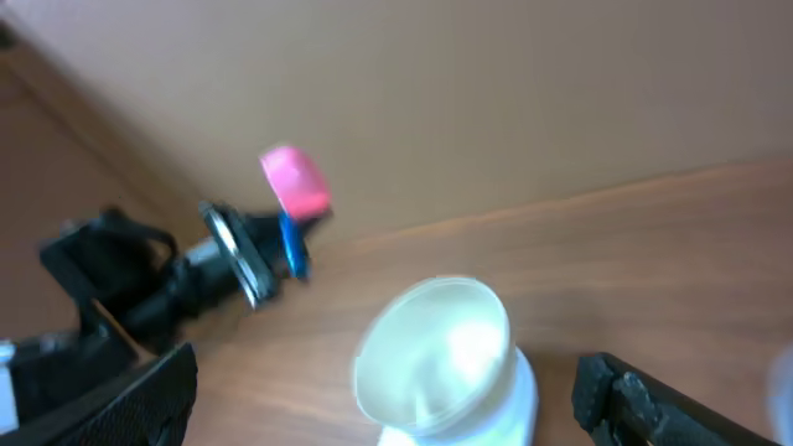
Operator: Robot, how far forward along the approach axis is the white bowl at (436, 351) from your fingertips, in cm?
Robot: Approx. 28.2 centimeters
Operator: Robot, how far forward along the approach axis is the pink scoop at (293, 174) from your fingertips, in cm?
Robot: Approx. 26.3 centimeters
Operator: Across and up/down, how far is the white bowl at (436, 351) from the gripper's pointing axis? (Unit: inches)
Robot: Right 1.9 inches and down 9.9 inches
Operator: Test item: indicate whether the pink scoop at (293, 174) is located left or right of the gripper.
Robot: Left
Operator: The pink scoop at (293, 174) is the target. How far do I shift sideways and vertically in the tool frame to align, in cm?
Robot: Left 8.8 centimeters and down 3.6 centimeters
